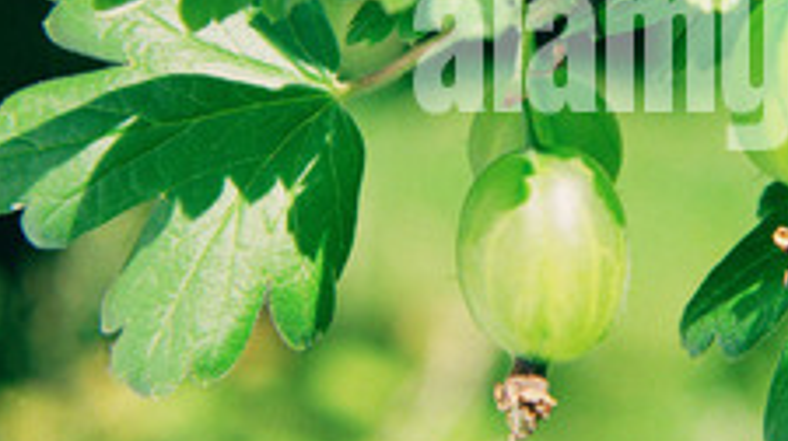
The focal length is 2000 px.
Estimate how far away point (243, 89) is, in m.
0.205
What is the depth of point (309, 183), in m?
0.200
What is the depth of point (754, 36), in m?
0.181
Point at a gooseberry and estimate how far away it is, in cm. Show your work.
Position in the image: (544, 253)
Endpoints: (537, 152), (551, 362)
Size in pixels = √((551 − 537)² + (362 − 152)²) = 210 px
Real size ≈ 1.9 cm
Depth = focal length × real size ÷ size in pixels = 2000 × 1.9 ÷ 210 = 18.1 cm
